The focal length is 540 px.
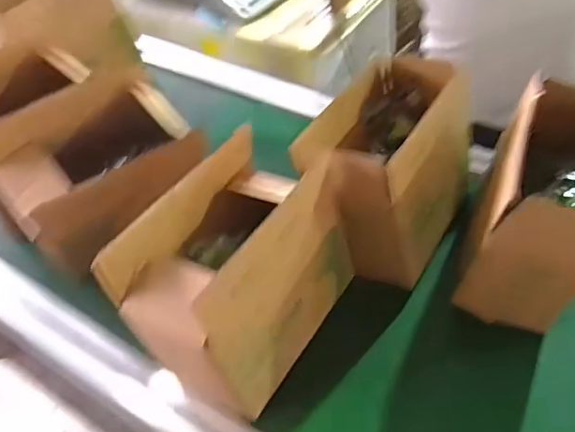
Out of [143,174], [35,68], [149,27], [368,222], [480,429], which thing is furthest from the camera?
[149,27]

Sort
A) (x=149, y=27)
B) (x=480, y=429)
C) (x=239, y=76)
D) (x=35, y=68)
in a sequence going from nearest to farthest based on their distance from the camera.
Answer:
(x=480, y=429), (x=35, y=68), (x=239, y=76), (x=149, y=27)

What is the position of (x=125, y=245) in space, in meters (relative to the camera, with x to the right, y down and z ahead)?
(-0.129, 0.024, 0.470)

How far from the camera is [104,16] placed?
85.4cm

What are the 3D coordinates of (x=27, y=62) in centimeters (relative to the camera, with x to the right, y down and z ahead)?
(-30.7, -18.6, 71.3)

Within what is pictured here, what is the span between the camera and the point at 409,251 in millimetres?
520

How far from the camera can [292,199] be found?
45.4 centimetres

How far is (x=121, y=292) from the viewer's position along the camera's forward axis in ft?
1.560

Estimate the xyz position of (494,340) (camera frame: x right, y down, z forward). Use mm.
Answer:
(251, 151, 623)

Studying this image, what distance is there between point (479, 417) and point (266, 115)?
56.4 centimetres

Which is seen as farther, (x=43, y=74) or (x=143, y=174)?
(x=43, y=74)

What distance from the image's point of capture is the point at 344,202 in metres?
0.500

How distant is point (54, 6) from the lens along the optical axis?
83.0 cm

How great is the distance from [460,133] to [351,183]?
0.154 metres

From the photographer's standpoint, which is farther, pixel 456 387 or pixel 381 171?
pixel 456 387

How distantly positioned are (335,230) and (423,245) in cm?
9.9

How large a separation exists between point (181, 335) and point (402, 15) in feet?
3.652

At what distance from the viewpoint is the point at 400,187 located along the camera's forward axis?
0.472 meters

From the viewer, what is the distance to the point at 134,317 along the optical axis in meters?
0.477

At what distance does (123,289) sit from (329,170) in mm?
199

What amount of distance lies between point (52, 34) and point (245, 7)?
16.23 inches

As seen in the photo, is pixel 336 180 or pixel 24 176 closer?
pixel 336 180

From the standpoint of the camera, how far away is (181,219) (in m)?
0.512
